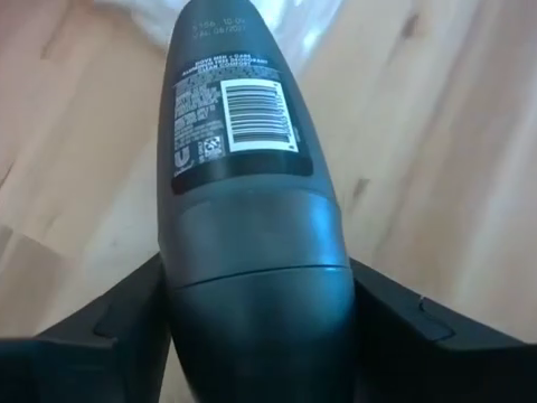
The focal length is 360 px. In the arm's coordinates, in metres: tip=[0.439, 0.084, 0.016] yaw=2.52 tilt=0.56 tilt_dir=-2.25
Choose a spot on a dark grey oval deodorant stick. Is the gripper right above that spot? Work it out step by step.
Dark grey oval deodorant stick: pixel (243, 213)
Spot straight below the gripper: (255, 268)
Error right in the picture: about -0.007 m
Error up in the picture: about 0.010 m
Picture right, in the arm's axes = (cos(yaw), sin(yaw)) = (cos(2.52), sin(2.52)) = (-0.813, 0.582)
Picture up, in the arm's axes = (-sin(yaw), cos(yaw)) = (-0.582, -0.813)
Move = error right * picture right + error up * picture up = -0.007 * (-0.813, 0.582) + 0.010 * (-0.582, -0.813) = (0.000, -0.012) m
Target = tip + move = (0.439, 0.084) + (0.000, -0.012) = (0.439, 0.072) m
Length of the move = sqrt(0.000^2 + (-0.012)^2) = 0.012 m
Lined up (within 0.02 m)? 0.012 < 0.02, so yes
